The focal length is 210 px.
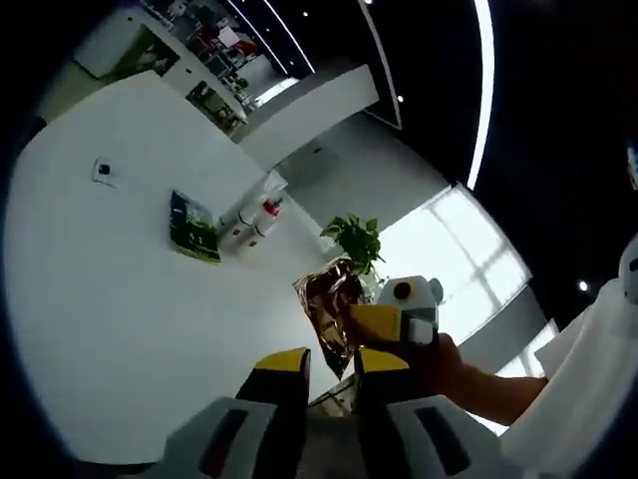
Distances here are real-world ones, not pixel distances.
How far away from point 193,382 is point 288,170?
3.795m

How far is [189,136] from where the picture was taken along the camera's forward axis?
1.654 feet

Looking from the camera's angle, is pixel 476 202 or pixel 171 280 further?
pixel 476 202

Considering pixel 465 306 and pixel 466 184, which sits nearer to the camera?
pixel 465 306

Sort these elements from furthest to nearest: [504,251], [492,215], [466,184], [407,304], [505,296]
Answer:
[466,184] > [492,215] > [504,251] > [505,296] > [407,304]

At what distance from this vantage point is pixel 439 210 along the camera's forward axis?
8.339 feet

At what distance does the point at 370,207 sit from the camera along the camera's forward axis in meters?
2.869

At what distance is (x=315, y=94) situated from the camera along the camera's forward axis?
2176 mm

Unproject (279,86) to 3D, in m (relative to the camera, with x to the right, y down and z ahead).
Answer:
(-1.343, -4.473, 4.256)

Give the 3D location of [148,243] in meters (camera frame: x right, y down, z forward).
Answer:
(-0.267, -0.012, 0.224)

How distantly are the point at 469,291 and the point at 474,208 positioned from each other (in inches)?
45.20

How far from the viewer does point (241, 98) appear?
3.591 metres

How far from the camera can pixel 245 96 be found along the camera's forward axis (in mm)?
3741

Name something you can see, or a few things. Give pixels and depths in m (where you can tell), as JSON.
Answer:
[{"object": "dark green packet", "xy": [191, 228], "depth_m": 0.334}, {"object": "crinkled gold foil sachet", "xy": [329, 309]}, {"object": "white table", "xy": [120, 300]}]

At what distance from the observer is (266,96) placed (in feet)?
13.870

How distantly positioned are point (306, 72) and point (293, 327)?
5.773 metres

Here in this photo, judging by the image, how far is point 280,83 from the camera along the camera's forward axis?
4.242 m

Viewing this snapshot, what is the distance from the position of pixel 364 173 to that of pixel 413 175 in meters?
0.750
